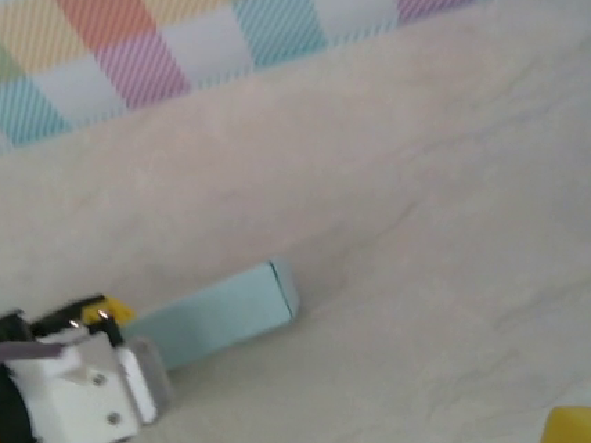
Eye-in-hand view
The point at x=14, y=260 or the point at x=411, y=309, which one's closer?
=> The point at x=411, y=309.
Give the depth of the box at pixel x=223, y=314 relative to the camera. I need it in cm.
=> ~38.1 cm.
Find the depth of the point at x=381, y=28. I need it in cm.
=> ~64.3 cm.
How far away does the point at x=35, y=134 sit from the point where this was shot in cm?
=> ~70.8 cm.
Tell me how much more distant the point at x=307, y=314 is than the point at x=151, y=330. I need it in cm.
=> ~6.9 cm.
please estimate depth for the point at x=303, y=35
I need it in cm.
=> ~64.0 cm.
